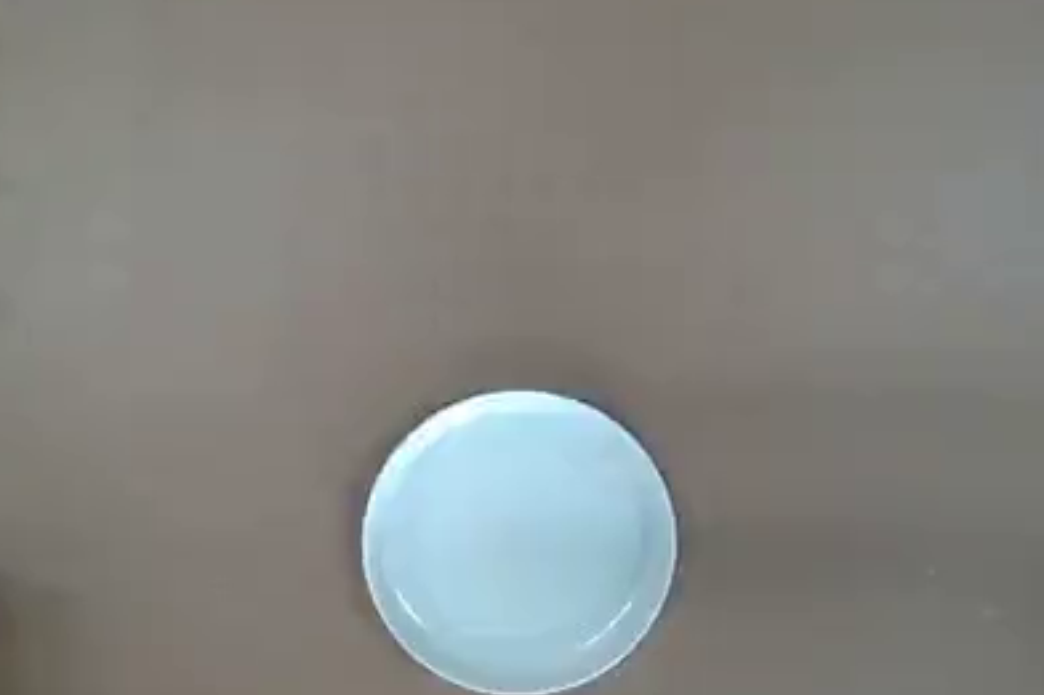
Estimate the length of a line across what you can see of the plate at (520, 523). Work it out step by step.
Real size ≈ 18.4 cm
Edges: (363, 544), (675, 544)
Apparent size = 675 − 363 = 312 px
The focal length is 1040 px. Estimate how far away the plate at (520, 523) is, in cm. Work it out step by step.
Distance = focal length × real size ÷ apparent size = 1040 × 18.4 ÷ 312 = 61.3 cm
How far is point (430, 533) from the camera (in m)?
0.622
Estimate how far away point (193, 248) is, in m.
0.608
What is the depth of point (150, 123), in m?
0.599
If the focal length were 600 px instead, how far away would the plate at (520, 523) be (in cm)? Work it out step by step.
Distance = focal length × real size ÷ apparent size = 600 × 18.4 ÷ 312 = 35.4 cm
